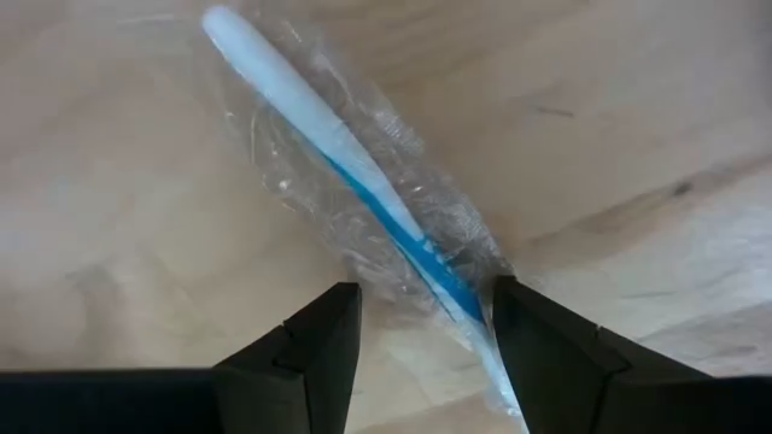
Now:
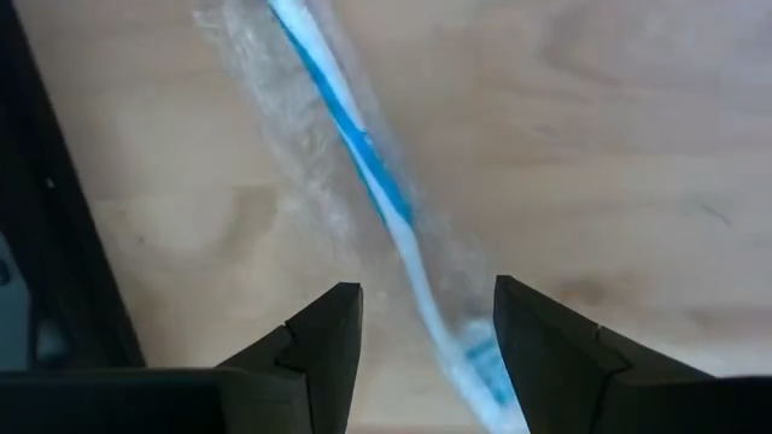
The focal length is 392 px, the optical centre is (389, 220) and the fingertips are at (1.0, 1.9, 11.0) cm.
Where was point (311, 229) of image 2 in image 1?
[165, 290]
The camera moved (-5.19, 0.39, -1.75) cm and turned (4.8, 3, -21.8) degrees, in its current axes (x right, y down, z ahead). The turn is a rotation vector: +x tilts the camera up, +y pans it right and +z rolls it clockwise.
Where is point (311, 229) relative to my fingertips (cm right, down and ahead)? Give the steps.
In image 1: (165, 290)
Lens distortion: small
Without the rotation = (165, 290) rotated by (-4.8, -3, 21.8) degrees = (118, 230)
Disparity in x = 118 - 311 = -193 px
Pixels from centre = 118 - 389 = -271 px
Depth = (focal length * move right - pixels from centre * move ahead) / disparity = (392 * (-5.19) - (-271) * (-1.75)) / (-193) = (-2034.48 - 474.25) / (-193) = -2508.73 / (-193) = 13.0 cm
Right of the camera = (x - centre x) * depth / focal length = (311 - 389) * 13.0 / 392 = -2.6 cm
Down from the camera = (y - centre y) * depth / focal length = (229 - 220) * 13.0 / 392 = 0.3 cm
From the fingertips = (right, down, depth) - fingertips = (-2.6, 0.3, 13.0) - (1.0, 1.9, 11.0) = (-3.6, -1.6, 2.0) cm
Between the fingers? no
